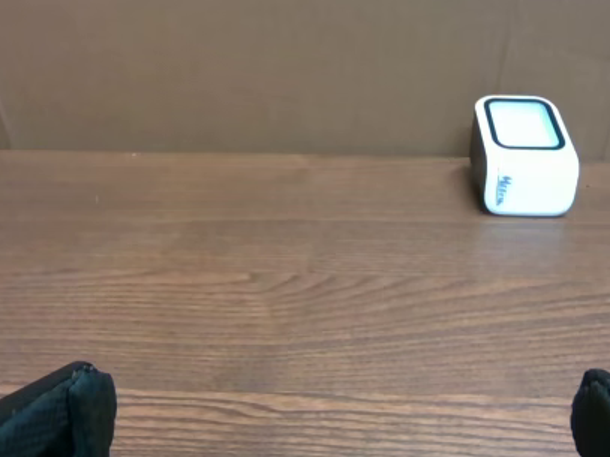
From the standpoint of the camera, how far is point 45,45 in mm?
634

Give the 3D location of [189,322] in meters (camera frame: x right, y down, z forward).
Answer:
(-0.084, 0.069, 0.365)

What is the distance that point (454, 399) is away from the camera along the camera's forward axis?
0.30 m

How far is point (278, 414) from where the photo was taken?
29.4cm

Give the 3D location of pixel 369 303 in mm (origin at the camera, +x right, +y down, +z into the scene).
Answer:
(50, 58, 377)

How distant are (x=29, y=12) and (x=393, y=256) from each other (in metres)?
0.54

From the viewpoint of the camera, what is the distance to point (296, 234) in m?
0.46

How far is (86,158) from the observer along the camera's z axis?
0.64 meters

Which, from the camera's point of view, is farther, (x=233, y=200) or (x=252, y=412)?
(x=233, y=200)

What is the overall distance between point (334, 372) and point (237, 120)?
0.42 m

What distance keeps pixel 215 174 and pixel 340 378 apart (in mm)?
339

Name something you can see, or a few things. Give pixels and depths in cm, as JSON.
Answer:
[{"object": "brown cardboard wall", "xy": [307, 38], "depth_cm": 57.7}, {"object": "white barcode scanner", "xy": [526, 155], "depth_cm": 45.9}]

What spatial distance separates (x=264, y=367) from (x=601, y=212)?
385mm

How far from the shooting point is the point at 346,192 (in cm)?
53.8

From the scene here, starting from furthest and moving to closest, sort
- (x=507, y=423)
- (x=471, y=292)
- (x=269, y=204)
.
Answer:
(x=269, y=204)
(x=471, y=292)
(x=507, y=423)

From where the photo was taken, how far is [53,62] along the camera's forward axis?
64.4cm

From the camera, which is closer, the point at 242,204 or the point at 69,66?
the point at 242,204

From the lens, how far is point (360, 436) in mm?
279
